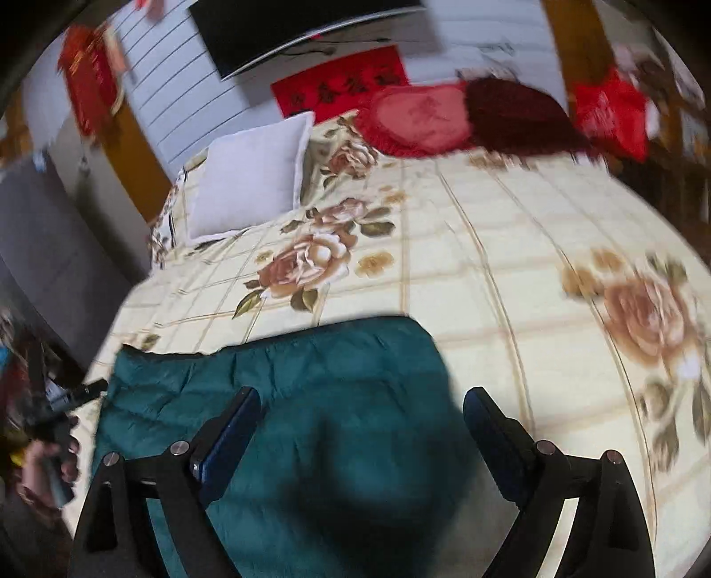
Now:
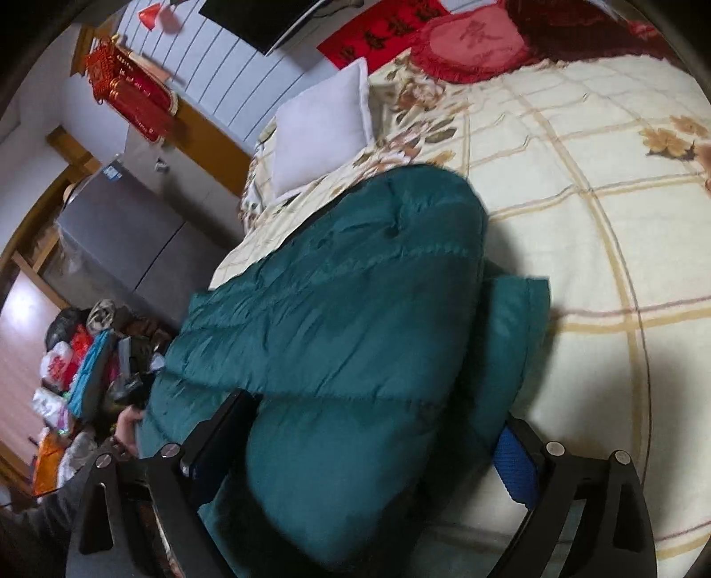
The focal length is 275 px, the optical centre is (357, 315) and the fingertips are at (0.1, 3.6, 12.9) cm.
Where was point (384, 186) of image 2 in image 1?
[371, 338]
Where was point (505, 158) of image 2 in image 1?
[442, 282]
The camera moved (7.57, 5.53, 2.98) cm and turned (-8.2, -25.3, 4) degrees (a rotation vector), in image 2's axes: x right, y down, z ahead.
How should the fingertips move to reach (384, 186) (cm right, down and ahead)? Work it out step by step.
In image 1: (371, 338)
Lens distortion: small
With the camera's turn undone = (371, 338) rotated by (8.2, 25.3, -4) degrees = (505, 292)
Parallax in x = 505 - 384 = 121 px
Pixels from centre = 505 - 357 = 148 px
Depth = (focal length · move right - pixels from centre · move ahead) / parallax = (275 · 7.57 - 148 · 2.98) / 121 = (2081.75 - 441.04) / 121 = 1640.71 / 121 = 13.6 cm
Right of the camera ≈ 1.5 cm
Down from the camera ≈ -6.9 cm
From the fingertips = (right, down, depth) - fingertips = (1.5, -6.9, 13.6) - (0.1, 3.6, 12.9) = (1.4, -10.5, 0.7) cm
Between the fingers? no
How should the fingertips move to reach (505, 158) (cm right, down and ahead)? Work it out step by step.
In image 1: (442, 282)
Lens distortion: too large to triangulate
Depth ≈ 19.5 cm
Right of the camera ≈ 13.6 cm
Down from the camera ≈ -14.4 cm
From the fingertips = (right, down, depth) - fingertips = (13.6, -14.4, 19.5) - (0.1, 3.6, 12.9) = (13.5, -18.0, 6.6) cm
Between the fingers? no
